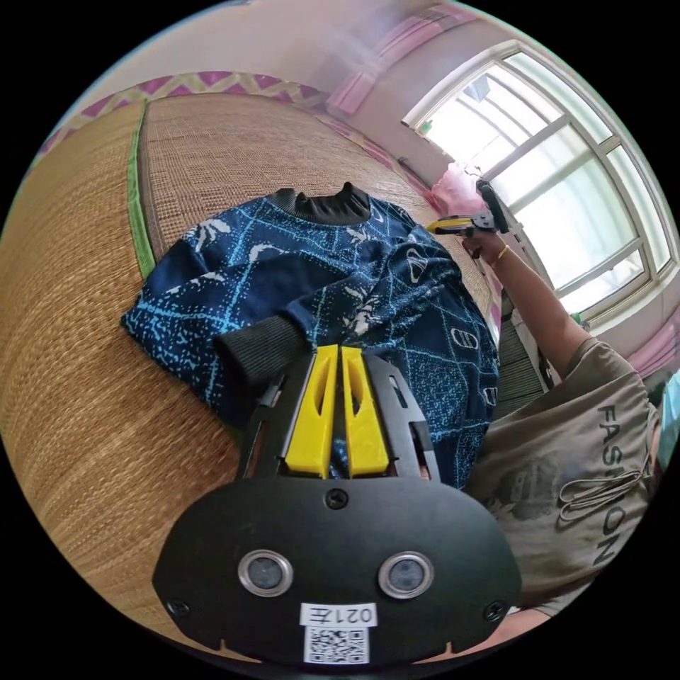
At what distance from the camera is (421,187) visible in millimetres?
1087

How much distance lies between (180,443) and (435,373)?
373mm

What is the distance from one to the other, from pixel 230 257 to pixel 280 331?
11.5cm

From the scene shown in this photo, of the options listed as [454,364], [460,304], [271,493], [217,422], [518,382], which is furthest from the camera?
[518,382]

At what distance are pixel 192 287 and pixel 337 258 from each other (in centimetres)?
22.3

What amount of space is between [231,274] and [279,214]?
0.159 meters

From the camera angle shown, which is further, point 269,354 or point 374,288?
point 374,288

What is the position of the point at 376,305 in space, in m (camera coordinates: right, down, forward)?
(0.053, -0.065, 0.307)

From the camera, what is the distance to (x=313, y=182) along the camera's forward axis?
14.80 inches

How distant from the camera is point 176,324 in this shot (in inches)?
5.89

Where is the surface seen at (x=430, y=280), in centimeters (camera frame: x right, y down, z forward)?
(20.9, -15.8, 43.6)

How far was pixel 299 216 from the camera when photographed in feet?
0.972

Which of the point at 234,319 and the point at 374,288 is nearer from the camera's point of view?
the point at 234,319

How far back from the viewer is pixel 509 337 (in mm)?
1370

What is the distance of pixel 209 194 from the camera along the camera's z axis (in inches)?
8.67

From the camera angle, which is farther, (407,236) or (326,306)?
(407,236)

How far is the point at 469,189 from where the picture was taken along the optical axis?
2.831 feet

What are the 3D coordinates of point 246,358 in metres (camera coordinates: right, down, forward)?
(-0.085, 0.010, 0.164)

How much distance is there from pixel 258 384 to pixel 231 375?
0.088 feet

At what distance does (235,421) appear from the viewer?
15.9cm

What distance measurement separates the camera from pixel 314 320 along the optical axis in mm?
226

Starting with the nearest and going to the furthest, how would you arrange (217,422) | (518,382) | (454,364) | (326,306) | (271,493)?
(271,493) → (217,422) → (326,306) → (454,364) → (518,382)

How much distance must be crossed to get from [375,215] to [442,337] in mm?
337
